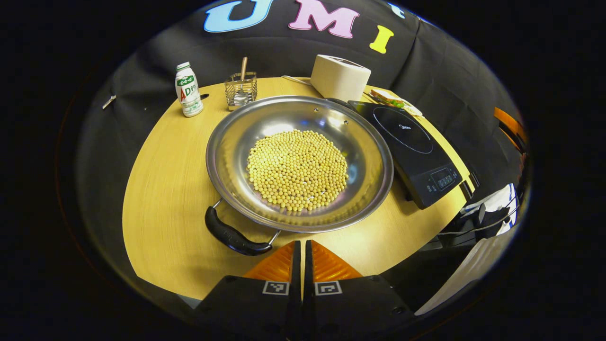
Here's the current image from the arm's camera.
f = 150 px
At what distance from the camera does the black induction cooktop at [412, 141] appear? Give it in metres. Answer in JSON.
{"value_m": 0.294}
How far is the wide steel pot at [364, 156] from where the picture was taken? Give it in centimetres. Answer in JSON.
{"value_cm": 25.3}
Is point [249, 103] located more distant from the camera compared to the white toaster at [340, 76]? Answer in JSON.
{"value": false}
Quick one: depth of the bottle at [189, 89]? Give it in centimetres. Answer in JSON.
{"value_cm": 25.6}
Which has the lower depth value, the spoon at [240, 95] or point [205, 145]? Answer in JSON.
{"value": "point [205, 145]"}
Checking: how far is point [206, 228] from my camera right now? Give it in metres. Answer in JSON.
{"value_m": 0.182}
